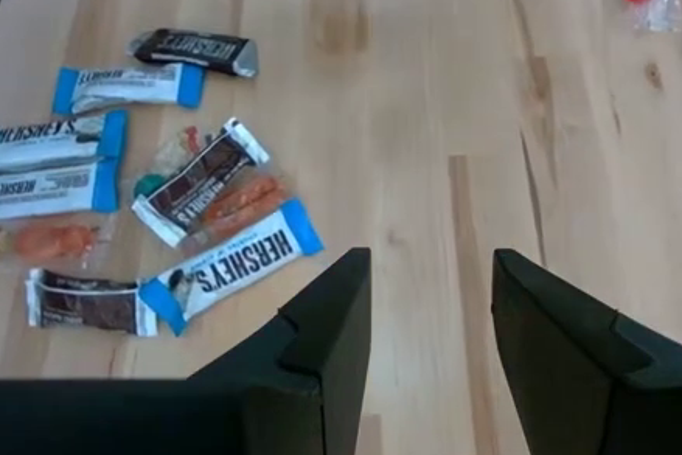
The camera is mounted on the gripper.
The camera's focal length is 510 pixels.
Determine the lateral and vertical displacement of the end effector required to align it with the silvery crimped wrapper at (222,53) in the gripper's frame.
Jog 4.7in left and 1.0in up.
How deep is the silvery crimped wrapper at (222,53) relative to the fingertips, in the gripper's pointing direction?
About 9.2in.
